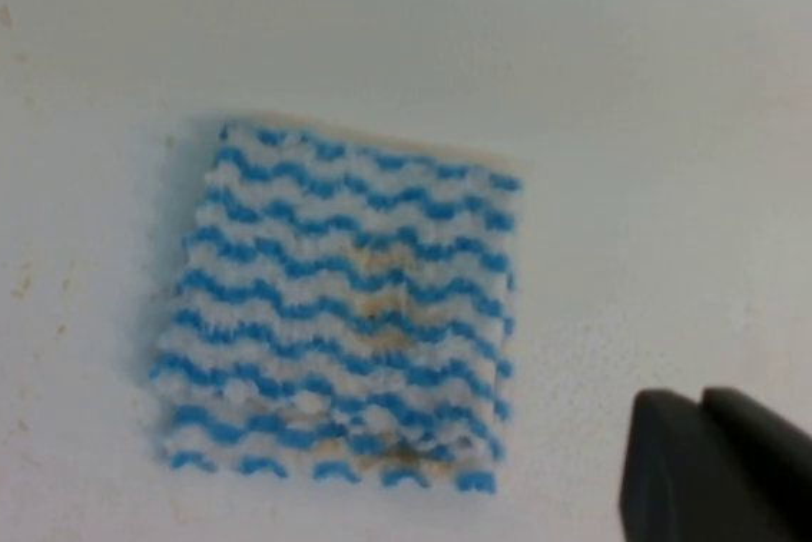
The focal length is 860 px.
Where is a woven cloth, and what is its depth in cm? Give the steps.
Position in the image: (341, 310)
Edge pixels: (172, 291), (513, 319)
Apparent span = sqrt((513 - 172)^2 + (319 - 291)^2) = 342 px
Actual span ≈ 11.3 cm
Distance from the camera = focal length * actual span / apparent span = 860 * 11.3 / 342 = 28.4 cm
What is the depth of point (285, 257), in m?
0.285
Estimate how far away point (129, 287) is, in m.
0.286
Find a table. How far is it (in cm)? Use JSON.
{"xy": [640, 30], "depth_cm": 35.3}
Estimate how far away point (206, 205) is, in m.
0.288
